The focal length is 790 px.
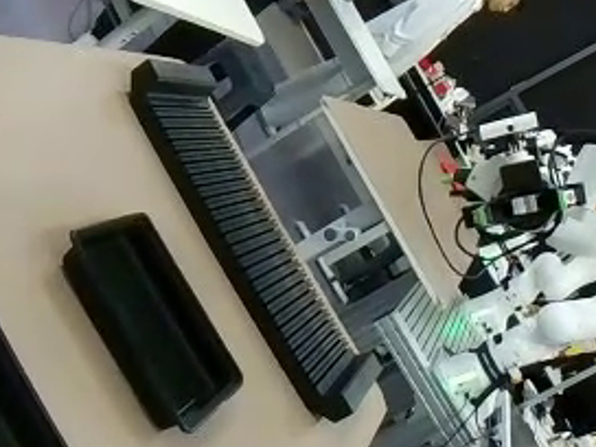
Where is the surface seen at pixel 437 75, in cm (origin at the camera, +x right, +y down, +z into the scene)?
(75.7, -84.2, 437.1)

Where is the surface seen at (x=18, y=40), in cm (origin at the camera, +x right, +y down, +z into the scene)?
(-28.6, -18.9, 76.1)

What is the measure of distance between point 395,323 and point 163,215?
1.163m

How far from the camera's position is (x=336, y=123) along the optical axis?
2.122 m

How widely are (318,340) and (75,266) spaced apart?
0.430m

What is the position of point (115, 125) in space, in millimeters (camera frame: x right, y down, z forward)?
(-203, -110, 858)

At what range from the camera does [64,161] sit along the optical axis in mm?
733

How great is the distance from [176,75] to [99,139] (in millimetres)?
200

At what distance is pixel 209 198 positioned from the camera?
3.079ft

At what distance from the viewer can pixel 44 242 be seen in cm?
64.1

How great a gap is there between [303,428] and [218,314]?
0.536 ft

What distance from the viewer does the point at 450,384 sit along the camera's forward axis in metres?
1.957

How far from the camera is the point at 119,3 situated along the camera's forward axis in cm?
115.1

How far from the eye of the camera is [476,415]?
203.4 centimetres

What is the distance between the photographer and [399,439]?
80.82 inches

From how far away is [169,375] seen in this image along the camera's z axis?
69.7 centimetres

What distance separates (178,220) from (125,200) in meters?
0.099
